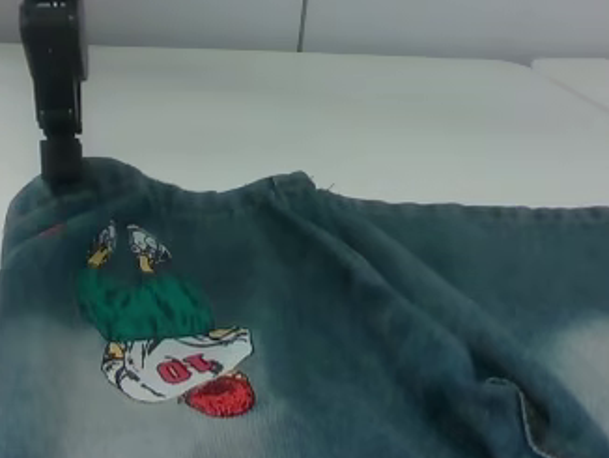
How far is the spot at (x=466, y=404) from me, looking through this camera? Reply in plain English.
Its depth is about 42.8 cm.
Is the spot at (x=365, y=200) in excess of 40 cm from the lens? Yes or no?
Yes.
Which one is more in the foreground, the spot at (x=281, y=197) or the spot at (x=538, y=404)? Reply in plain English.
Closer: the spot at (x=538, y=404)
